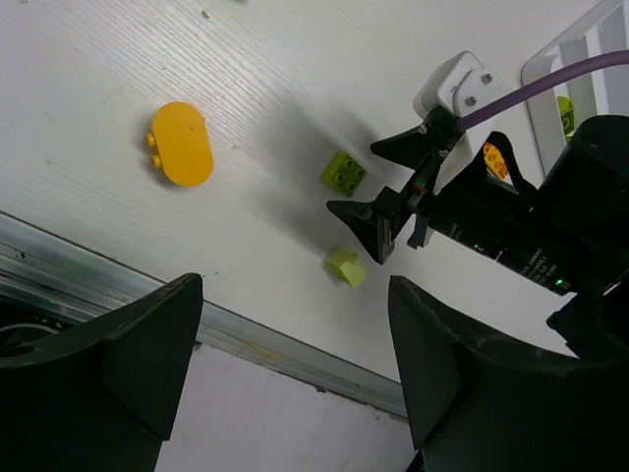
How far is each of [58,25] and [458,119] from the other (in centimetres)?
27.5

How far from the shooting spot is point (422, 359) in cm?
10.3

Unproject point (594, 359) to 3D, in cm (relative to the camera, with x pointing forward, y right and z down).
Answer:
(23.9, 18.0, 7.5)

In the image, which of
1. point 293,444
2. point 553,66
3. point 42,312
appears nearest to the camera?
point 42,312

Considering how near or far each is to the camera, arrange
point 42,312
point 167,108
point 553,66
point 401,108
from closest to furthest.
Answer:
point 167,108 < point 42,312 < point 401,108 < point 553,66

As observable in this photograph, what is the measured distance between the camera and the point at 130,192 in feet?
1.014

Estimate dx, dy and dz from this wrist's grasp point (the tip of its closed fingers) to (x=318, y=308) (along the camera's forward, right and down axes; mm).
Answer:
(269, 18, 57)

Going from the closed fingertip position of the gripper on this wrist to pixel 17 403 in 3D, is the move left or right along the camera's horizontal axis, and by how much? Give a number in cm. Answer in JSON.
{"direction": "left", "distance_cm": 3.7}

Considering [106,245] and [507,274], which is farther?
[507,274]

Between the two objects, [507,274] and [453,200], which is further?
[507,274]

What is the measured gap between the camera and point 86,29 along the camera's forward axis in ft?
0.893

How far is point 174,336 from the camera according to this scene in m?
0.120

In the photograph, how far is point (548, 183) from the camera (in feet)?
0.782

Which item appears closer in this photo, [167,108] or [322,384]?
[167,108]

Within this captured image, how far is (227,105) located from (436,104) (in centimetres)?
18.1

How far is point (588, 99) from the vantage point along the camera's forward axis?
50.8 cm

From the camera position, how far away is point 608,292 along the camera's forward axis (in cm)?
24.1

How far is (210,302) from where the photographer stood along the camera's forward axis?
14.26 inches

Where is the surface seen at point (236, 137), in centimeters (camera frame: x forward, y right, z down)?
(33.7, -6.2, -9.0)

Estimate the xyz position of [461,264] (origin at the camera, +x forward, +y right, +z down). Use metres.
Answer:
(0.503, 0.202, 0.032)

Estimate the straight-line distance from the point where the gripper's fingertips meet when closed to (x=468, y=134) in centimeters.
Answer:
14.8

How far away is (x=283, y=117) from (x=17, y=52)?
199mm

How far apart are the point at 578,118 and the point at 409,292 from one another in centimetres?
56.9

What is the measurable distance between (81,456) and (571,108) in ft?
2.002

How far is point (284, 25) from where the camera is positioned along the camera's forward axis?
1.092 feet

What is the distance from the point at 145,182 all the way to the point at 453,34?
354mm

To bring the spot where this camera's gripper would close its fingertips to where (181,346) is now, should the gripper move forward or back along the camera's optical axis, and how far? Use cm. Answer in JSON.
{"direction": "back", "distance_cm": 2.3}
